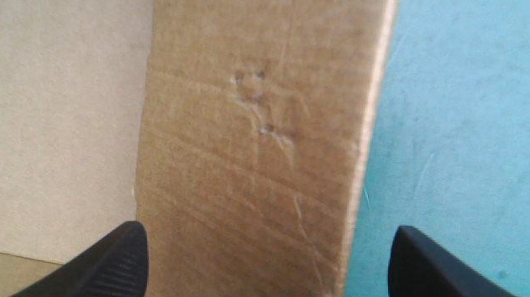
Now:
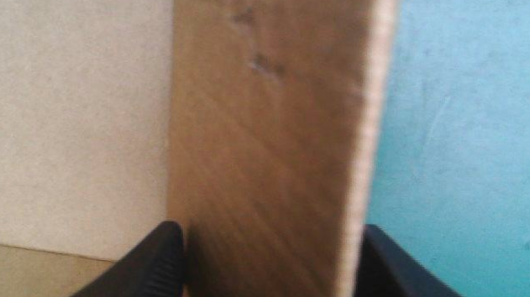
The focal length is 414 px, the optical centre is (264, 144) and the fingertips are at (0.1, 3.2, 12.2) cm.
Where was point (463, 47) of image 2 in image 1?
[443, 117]
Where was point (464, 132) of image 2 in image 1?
[445, 182]
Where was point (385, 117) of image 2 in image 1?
[384, 168]
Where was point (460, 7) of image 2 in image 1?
[441, 86]
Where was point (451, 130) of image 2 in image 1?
[435, 179]
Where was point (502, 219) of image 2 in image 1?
[478, 252]
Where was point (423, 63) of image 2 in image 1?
[413, 127]
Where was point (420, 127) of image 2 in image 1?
[411, 177]
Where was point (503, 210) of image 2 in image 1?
[479, 244]
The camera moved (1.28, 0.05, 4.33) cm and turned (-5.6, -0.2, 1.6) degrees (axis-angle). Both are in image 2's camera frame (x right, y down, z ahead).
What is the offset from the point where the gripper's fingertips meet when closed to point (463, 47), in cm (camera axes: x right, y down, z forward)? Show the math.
Same point in image 1: (443, 117)
Lens distortion: small
With the camera's turn undone = (443, 117) rotated by (5.6, 0.2, -1.6) degrees = (445, 71)
Parallax in y = 71 - 47 = 24 px
Pixels from centre = 71 - 144 = -73 px
Depth = (focal length · move down - pixels from centre · move ahead) / parallax = (414 · 0.05 - (-73) · 4.33) / 24 = (20.7 - (-316.09)) / 24 = 336.79 / 24 = 14.0 cm
Right of the camera ≈ 6.6 cm
Down from the camera ≈ -3.2 cm
Offset = (right, down, depth) - fingertips = (6.6, -3.2, 14.0) - (0.1, 3.2, 12.2) = (6.5, -6.4, 1.8) cm
Between the fingers? no
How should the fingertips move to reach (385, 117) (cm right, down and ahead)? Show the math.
Same point in image 1: (384, 168)
Lens distortion: small
With the camera's turn undone = (384, 168) rotated by (5.6, 0.2, -1.6) degrees = (386, 124)
Parallax in y = 124 - 117 = 7 px, too small to triangulate
Depth by eye ≈ 15.7 cm
Right of the camera = (x - centre x) · depth / focal length = (385 - 264) · 15.7 / 414 = 4.6 cm
Down from the camera = (y - centre y) · depth / focal length = (117 - 144) · 15.7 / 414 = -1.0 cm
Offset = (right, down, depth) - fingertips = (4.6, -1.0, 15.7) - (0.1, 3.2, 12.2) = (4.5, -4.2, 3.5) cm
Between the fingers? no
